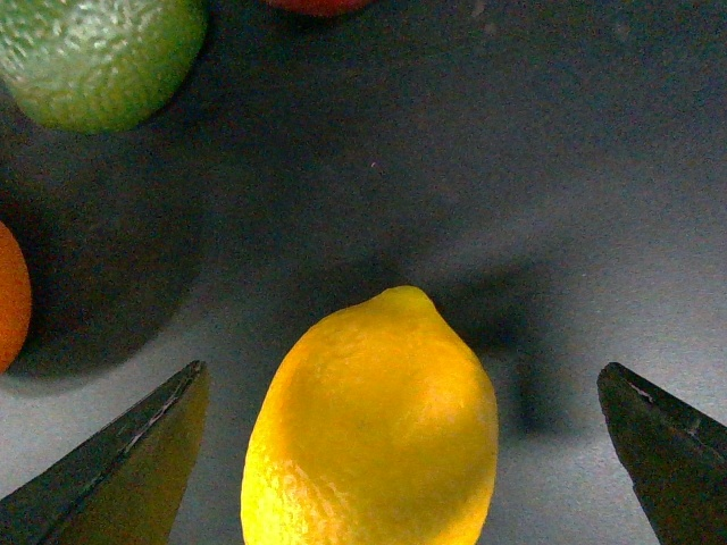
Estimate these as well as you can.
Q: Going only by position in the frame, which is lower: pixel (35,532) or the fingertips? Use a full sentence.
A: Pixel (35,532) is lower in the frame.
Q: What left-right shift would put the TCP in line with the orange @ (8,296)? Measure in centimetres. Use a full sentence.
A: The left-right offset of the orange @ (8,296) with respect to the end effector is 14 cm to the left.
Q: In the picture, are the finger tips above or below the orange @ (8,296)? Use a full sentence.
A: In the picture, the finger tips are below the orange @ (8,296).
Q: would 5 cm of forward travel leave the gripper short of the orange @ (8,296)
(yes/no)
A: Yes.
